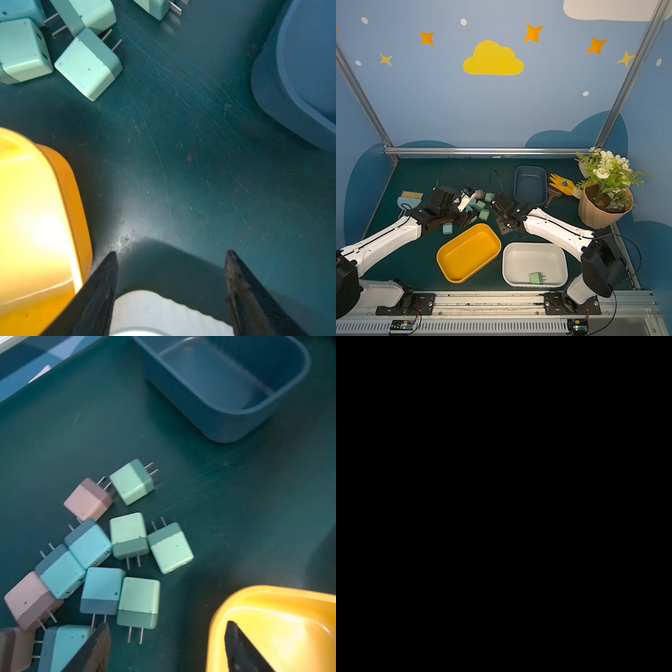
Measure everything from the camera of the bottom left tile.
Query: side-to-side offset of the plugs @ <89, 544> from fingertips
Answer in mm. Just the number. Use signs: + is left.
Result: 88
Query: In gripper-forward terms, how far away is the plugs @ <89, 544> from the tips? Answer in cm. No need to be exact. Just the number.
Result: 11
